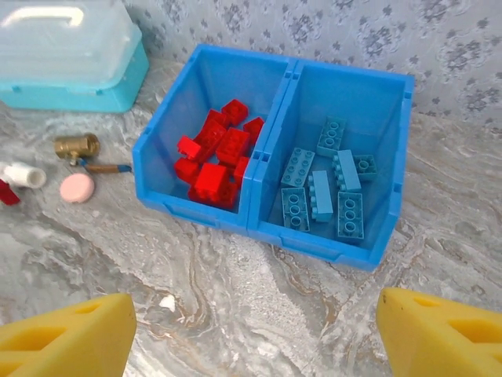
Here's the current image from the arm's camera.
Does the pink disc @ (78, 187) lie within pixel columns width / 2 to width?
No
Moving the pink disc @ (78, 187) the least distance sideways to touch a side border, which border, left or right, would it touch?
Left
